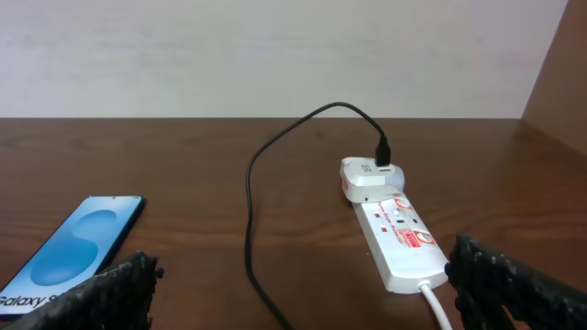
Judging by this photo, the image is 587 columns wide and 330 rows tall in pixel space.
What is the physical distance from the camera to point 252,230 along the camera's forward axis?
0.339m

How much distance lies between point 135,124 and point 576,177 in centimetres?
75.5

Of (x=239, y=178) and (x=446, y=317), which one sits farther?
(x=239, y=178)

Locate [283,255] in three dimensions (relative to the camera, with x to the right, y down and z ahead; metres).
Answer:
(-0.007, 0.095, 0.309)

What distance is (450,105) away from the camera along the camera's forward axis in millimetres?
624

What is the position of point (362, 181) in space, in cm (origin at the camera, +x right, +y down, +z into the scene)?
(8.0, 2.0, 33.2)

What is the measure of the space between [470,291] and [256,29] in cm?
53.3

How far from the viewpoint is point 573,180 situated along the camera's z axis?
0.449 metres

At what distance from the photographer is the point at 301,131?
562 millimetres

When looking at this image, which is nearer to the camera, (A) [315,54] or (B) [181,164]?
(B) [181,164]

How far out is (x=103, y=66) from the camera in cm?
54.3

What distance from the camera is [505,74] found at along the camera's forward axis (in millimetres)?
596

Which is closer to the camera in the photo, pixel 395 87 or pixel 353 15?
pixel 353 15

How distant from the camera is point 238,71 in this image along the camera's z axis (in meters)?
0.563

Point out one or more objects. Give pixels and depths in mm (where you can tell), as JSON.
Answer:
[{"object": "white adapter", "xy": [364, 178], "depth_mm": 332}, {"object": "brown wooden table", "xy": [202, 146], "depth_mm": 504}, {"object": "thin black cable", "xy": [249, 193]}, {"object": "slim blue-screened phone", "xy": [77, 246], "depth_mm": 299}]

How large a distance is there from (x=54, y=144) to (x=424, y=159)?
0.617 meters

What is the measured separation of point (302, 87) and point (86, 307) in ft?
1.820

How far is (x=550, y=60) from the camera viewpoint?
1.886 ft
